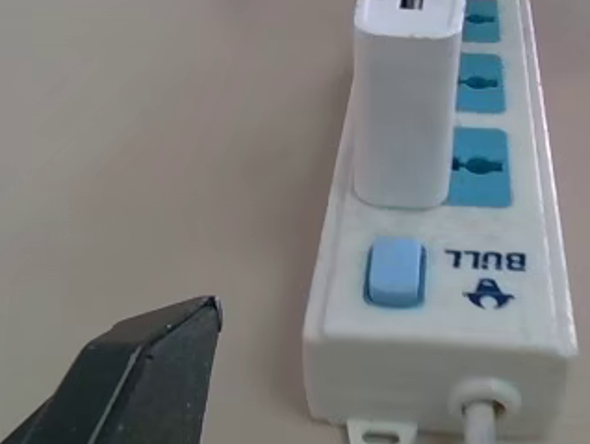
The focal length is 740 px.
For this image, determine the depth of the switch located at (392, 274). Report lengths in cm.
15.9cm
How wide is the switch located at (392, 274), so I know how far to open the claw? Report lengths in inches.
0.5in
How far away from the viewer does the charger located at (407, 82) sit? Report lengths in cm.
15.5cm
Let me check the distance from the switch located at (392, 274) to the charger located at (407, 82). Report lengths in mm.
41mm
